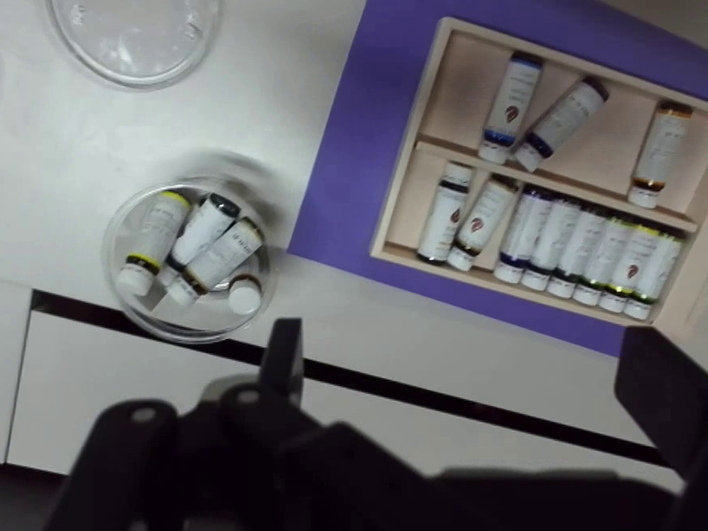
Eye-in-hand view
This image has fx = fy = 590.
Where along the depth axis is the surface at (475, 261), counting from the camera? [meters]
0.492 metres
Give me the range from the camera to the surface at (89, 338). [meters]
0.490 metres
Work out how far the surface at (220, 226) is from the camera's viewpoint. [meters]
0.424 metres
